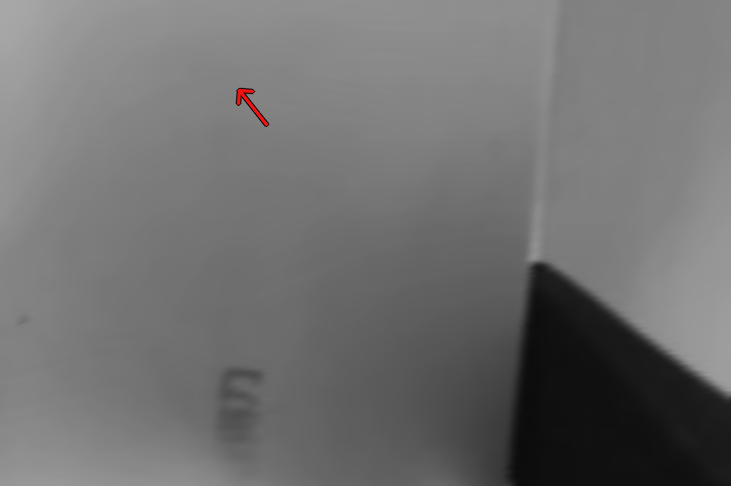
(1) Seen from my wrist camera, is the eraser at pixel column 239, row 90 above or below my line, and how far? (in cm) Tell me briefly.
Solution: Approximately 3.6 cm up.
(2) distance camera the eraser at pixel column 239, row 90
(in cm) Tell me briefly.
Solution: Approximately 10.0 cm.
